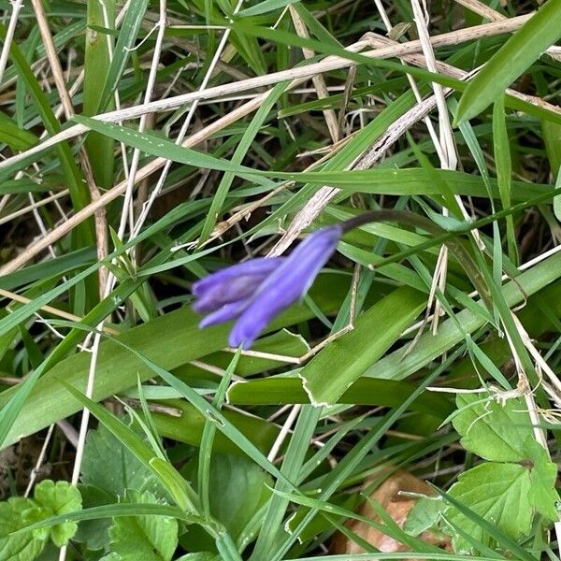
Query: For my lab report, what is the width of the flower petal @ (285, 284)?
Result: Something like 0.004 metres.
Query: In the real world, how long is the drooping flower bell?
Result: I'd guess 0.018 metres.
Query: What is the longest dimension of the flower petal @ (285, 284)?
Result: I make the flower petal @ (285, 284) about 0.016 metres.
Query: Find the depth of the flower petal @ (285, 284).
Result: Around 0.119 metres.
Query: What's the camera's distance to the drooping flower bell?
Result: The drooping flower bell sits about 0.122 metres away.
